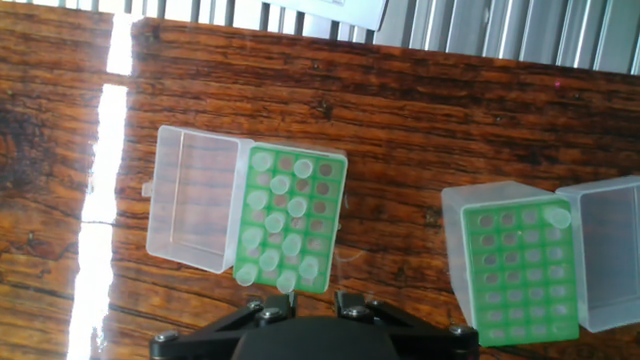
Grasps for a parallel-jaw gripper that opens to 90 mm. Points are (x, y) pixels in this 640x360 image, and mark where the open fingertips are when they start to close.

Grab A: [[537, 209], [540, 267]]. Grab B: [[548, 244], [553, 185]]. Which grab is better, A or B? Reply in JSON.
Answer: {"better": "B", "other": "slips"}

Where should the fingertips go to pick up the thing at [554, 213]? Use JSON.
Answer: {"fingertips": [[551, 192], [561, 238]]}

